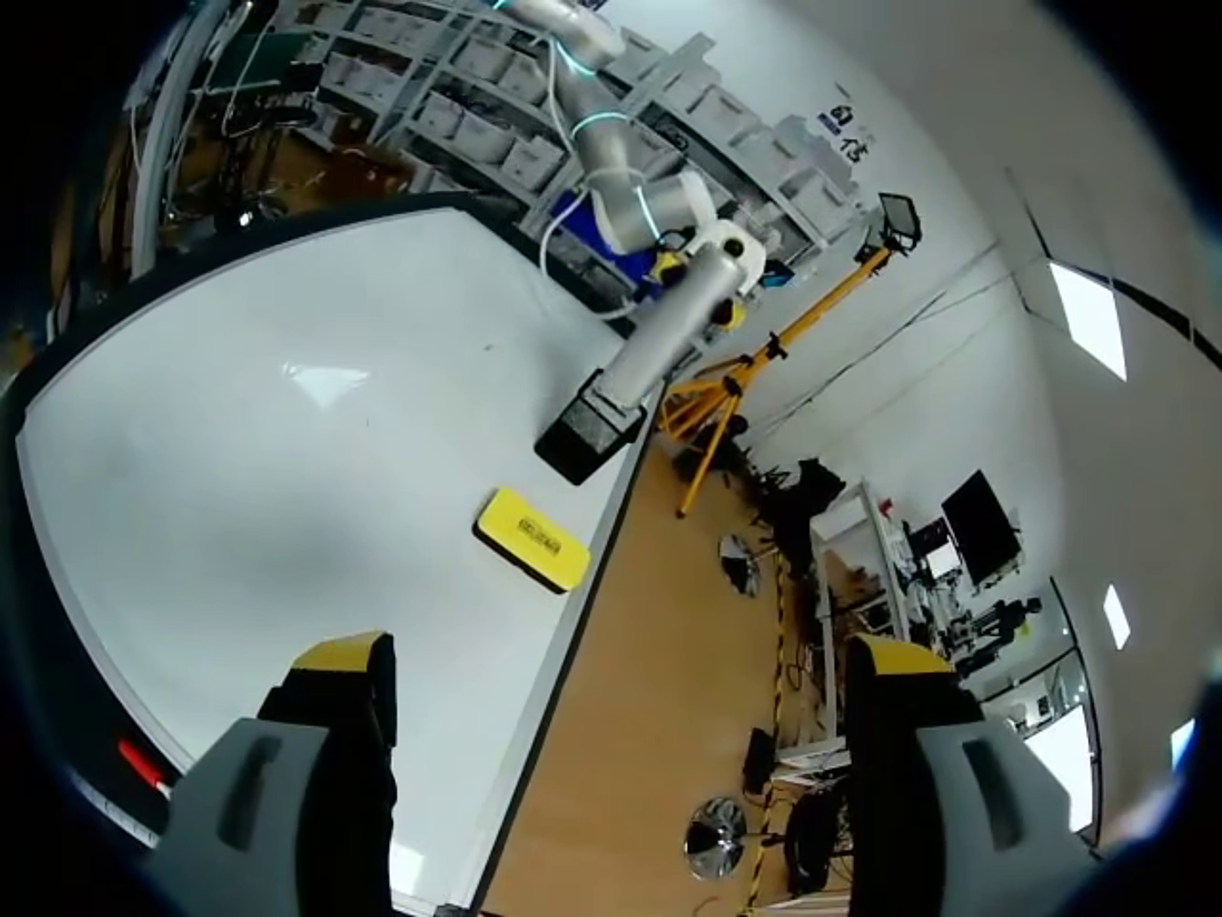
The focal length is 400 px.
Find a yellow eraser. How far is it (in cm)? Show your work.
Position in the image: (510, 526)
Endpoints: (487, 507), (581, 579)
Apparent span = √((581 - 487)² + (579 - 507)²) = 118 px
True span ≈ 10.9 cm
Distance = focal length · true span / apparent span = 400 · 10.9 / 118 = 36.9 cm
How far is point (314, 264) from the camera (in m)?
0.356
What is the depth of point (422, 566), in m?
0.295
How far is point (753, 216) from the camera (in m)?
1.551
